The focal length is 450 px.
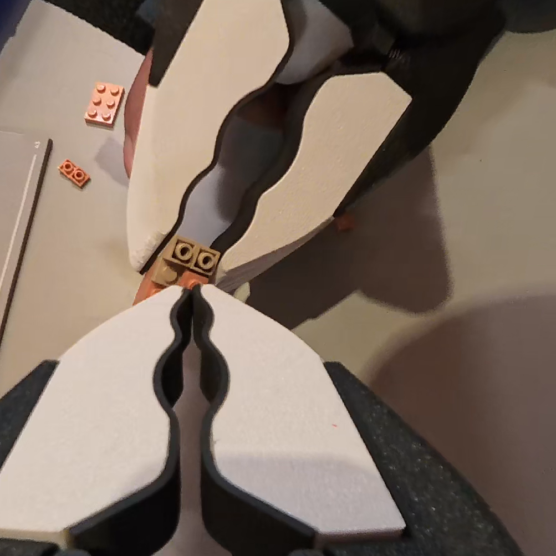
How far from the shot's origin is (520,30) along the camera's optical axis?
29.6 cm

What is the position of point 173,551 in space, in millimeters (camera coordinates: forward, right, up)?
(183, -49, -124)

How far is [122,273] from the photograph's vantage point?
0.722ft

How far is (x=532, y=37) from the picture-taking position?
29.5 centimetres

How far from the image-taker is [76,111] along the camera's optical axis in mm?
245

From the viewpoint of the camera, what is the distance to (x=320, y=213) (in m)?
0.152

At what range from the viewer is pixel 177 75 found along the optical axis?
12.8 cm

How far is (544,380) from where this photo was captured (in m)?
0.234

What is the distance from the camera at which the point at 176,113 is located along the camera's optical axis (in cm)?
13.0

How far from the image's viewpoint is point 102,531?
0.057m
